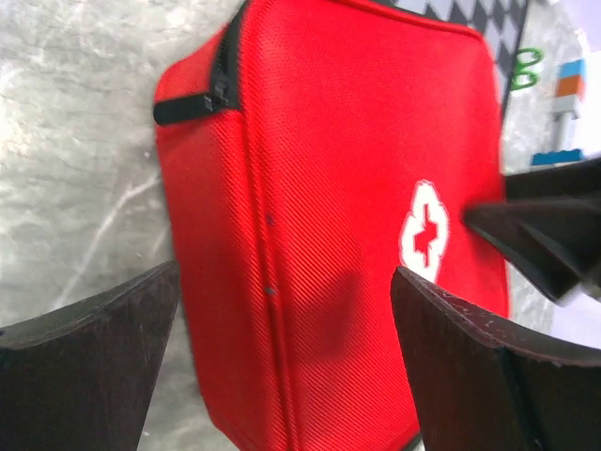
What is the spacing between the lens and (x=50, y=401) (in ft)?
0.237

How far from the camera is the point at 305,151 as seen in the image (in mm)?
156

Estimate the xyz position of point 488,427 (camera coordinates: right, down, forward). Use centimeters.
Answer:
(3.8, 4.0, 7.2)

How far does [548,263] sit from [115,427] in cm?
24.7

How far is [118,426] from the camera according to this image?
100 mm

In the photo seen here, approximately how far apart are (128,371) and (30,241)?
0.116 meters

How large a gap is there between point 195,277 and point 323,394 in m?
0.087

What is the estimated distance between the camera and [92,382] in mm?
87

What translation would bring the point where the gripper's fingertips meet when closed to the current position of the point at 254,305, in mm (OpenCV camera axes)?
(-13, 15, 5)

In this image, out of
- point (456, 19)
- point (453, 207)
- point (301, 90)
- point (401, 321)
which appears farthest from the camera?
point (456, 19)

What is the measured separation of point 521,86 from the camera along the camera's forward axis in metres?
0.490

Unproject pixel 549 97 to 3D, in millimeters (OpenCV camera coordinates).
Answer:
(419, -219, 608)

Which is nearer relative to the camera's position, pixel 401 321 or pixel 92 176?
pixel 401 321

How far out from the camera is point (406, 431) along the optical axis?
0.706ft

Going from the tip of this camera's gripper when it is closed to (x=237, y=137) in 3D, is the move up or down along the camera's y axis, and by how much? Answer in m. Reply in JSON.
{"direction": "up", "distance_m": 0.053}

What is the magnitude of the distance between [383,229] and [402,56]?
92 millimetres

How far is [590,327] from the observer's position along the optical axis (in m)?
0.657

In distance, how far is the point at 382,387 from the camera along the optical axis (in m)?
0.197

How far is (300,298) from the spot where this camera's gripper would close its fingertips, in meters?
0.017

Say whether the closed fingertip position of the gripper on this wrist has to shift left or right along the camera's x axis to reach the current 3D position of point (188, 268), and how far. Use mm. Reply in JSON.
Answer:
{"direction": "left", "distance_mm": 55}

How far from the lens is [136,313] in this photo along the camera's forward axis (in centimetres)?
10.9

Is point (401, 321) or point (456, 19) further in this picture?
point (456, 19)

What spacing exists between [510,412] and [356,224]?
11.9 cm

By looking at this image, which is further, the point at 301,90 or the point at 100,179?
the point at 100,179

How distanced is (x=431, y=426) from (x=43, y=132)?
0.207 m

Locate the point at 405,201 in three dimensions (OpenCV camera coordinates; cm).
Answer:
(5.8, -1.5, 20.2)

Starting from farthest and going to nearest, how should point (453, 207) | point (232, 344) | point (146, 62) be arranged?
point (453, 207) → point (146, 62) → point (232, 344)
